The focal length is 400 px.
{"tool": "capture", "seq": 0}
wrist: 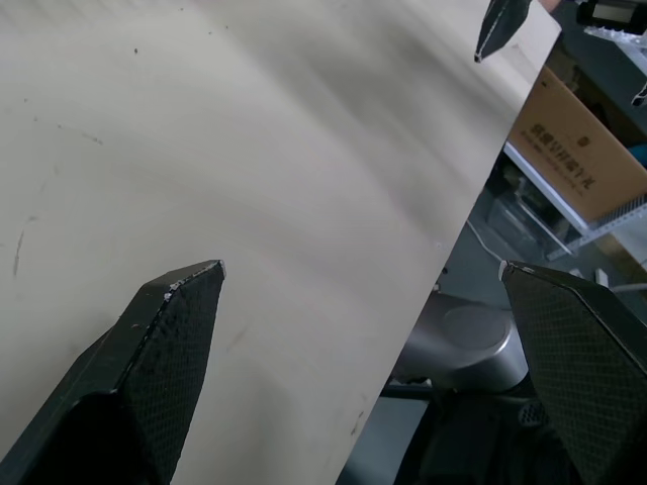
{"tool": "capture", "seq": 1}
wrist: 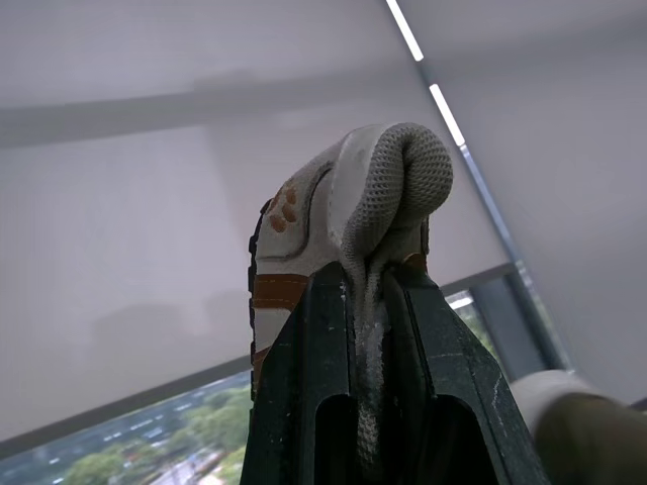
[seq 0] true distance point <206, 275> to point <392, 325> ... 3 in.
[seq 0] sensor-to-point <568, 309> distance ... 3 in.
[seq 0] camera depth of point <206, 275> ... 3 in.
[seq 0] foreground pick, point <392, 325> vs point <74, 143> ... Point <74, 143>.
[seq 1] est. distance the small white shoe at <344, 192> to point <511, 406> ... 2 in.
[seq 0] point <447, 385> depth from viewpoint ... 15 in.
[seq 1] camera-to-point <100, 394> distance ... 29 in.
